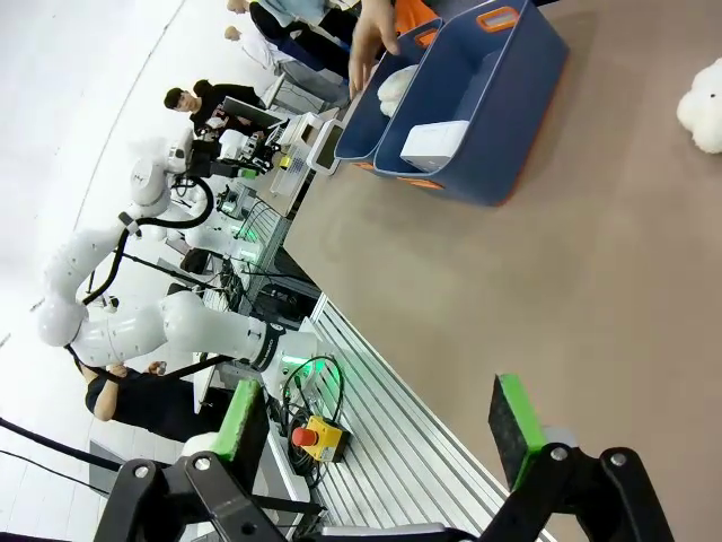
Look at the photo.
Taking depth into account, what's the distance between the spot at 684,350 and the baskets at pixel 496,69?
[A] 0.322 m
[B] 1.461 m
[C] 0.686 m
[A] 0.322 m
depth from camera for the spot at 184,29
[A] 7.336 m
[B] 4.316 m
[B] 4.316 m
At what distance from the camera does the spot at 68,396 appear?
[A] 3.454 m
[B] 5.296 m
[A] 3.454 m
Give me the range from the camera to the baskets at pixel 496,69.
[A] 0.061 m
[B] 0.376 m
[C] 0.205 m
[D] 0.112 m
[B] 0.376 m
From this vantage point, how far off is the spot at 563,151?
[A] 0.389 m
[B] 0.561 m
[A] 0.389 m
please estimate depth for the spot at 684,350
[A] 0.134 m
[B] 0.223 m
[B] 0.223 m
